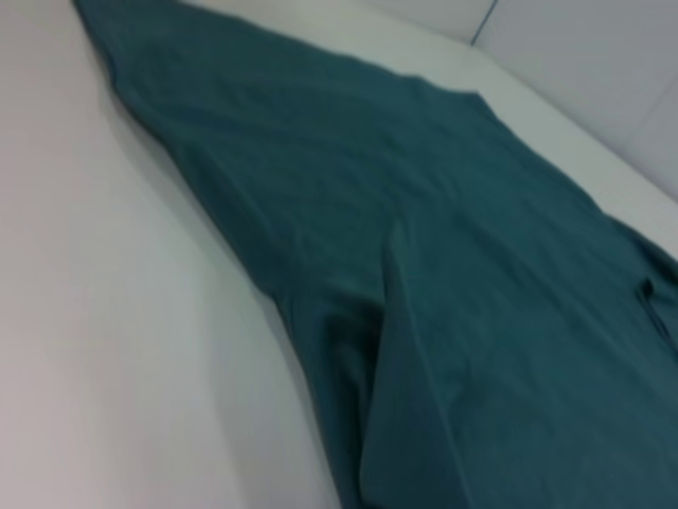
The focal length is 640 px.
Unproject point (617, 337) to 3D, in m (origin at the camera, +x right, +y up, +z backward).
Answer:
(0.182, -0.050, -0.416)

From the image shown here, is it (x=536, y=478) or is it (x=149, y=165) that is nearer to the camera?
(x=536, y=478)

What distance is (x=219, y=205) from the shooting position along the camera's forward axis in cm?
35.5

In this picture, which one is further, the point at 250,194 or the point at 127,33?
the point at 127,33

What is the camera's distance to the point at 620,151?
103.5 cm

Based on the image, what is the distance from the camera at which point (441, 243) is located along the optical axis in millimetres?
430

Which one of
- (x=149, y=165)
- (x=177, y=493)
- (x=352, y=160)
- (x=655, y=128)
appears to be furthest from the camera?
(x=655, y=128)

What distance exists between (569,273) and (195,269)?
293 mm

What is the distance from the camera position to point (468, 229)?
470 millimetres

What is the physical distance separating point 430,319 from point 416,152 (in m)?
0.268

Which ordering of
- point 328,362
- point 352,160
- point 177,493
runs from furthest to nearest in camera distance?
point 352,160, point 328,362, point 177,493

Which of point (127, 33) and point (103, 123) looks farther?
point (127, 33)

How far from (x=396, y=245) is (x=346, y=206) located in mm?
47

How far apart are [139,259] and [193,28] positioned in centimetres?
35.9

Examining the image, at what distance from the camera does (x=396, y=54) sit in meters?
0.905

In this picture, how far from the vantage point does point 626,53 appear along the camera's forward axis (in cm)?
103.0

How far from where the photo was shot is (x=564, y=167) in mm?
803

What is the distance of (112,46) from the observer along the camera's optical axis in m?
0.476

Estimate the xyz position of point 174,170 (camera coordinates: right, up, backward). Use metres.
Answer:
(-0.093, 0.052, -0.380)

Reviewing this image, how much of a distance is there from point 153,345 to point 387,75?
56.5cm

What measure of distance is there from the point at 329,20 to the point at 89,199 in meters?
0.651

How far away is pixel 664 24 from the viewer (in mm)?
983

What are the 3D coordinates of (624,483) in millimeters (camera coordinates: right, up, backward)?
(132, -102, -295)
